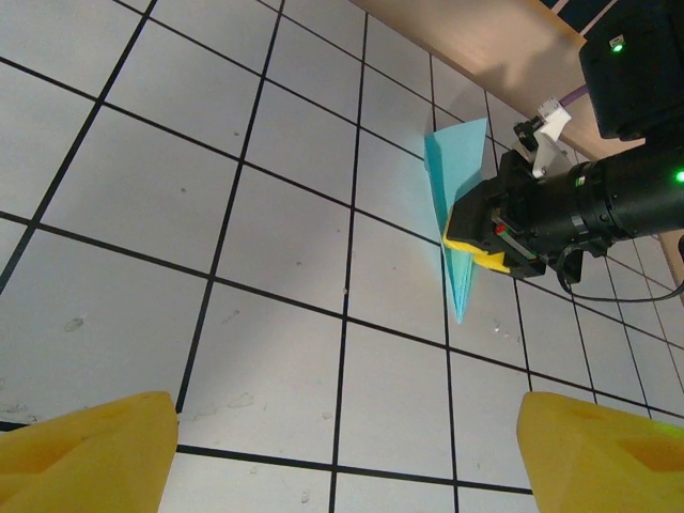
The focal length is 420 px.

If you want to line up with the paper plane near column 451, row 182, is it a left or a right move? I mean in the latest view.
The paper plane near column 451, row 182? right.
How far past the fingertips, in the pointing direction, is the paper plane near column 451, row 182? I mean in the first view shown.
That'd be 33.3 cm.
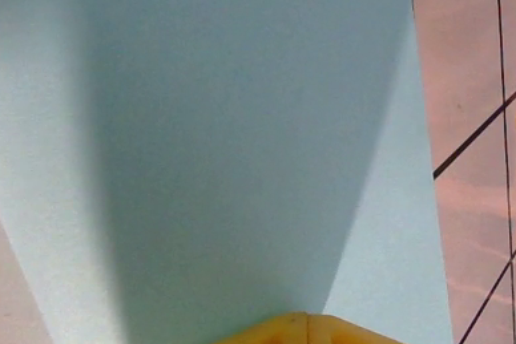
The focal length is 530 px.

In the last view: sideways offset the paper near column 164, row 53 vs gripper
Close to 2.9 cm left.
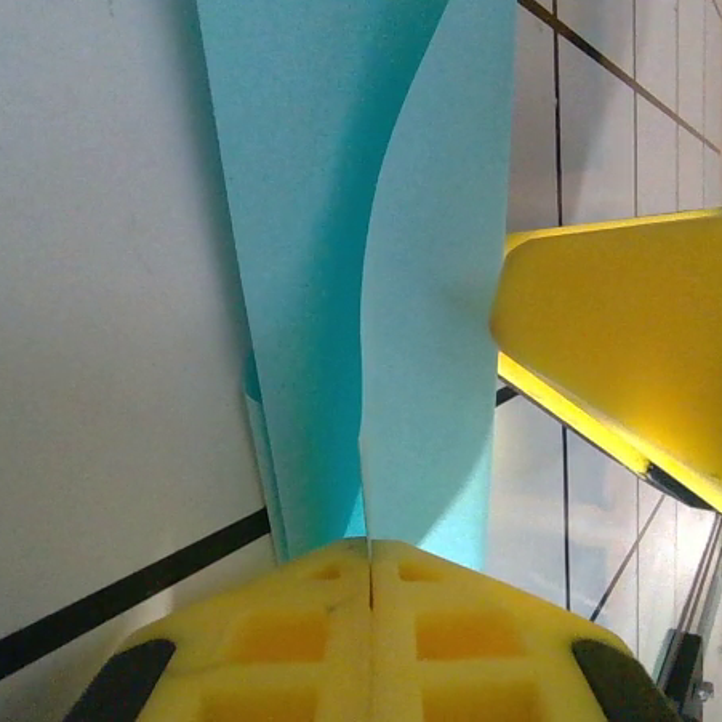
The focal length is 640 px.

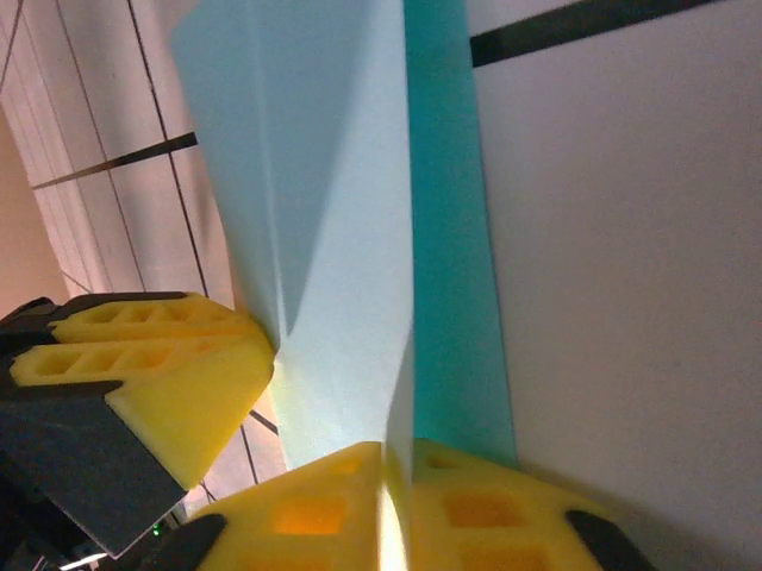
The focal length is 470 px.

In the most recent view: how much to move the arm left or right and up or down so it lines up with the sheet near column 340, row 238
1.0 cm left and 3.9 cm up, roughly.
